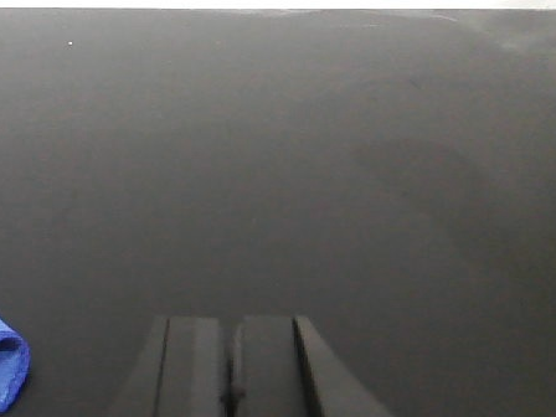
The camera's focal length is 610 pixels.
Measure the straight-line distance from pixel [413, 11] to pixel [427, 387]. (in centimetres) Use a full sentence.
As the crow flies, pixel [413, 11] to pixel [427, 387] is 57.4 centimetres.
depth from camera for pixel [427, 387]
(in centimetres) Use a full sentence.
Pixel [427, 387] has a depth from the camera of 29.3 centimetres.
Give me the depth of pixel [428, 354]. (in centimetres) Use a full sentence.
Pixel [428, 354] lies at roughly 31.0 centimetres from the camera.
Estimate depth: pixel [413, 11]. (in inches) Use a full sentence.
Pixel [413, 11] lies at roughly 29.9 inches from the camera.
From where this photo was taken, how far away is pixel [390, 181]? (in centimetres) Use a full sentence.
Pixel [390, 181] sits 43.9 centimetres from the camera.
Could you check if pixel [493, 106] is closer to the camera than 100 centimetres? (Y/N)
Y
